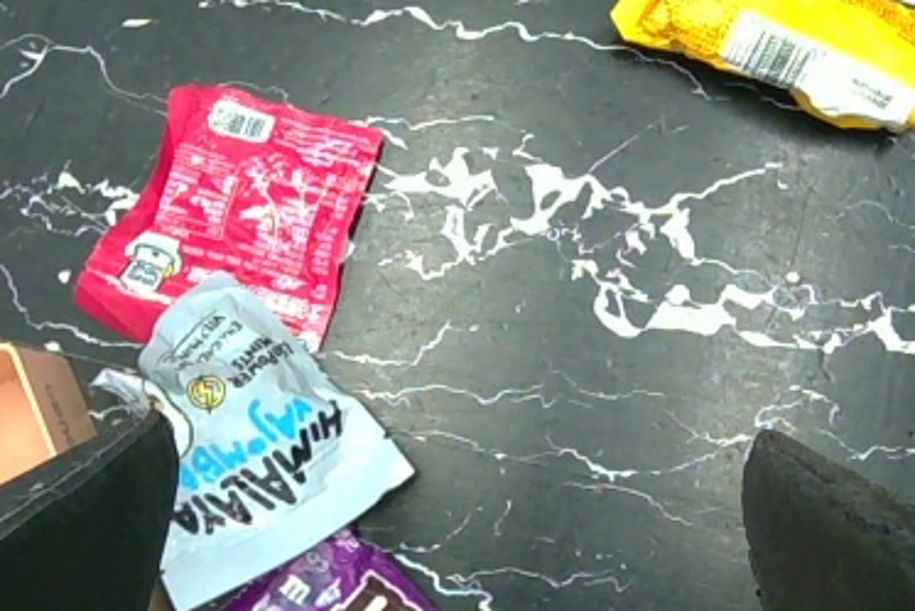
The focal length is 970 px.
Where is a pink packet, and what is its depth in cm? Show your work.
Position in the image: (256, 187)
Endpoints: (137, 200), (342, 259)
Span in pixels = √((342 − 137)² + (259 − 200)²) = 213 px
Actual span ≈ 7.7 cm
Depth = focal length × actual span ÷ span in pixels = 970 × 7.7 ÷ 213 = 35.1 cm
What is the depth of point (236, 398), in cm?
32.3
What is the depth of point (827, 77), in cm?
34.0
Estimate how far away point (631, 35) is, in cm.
35.3
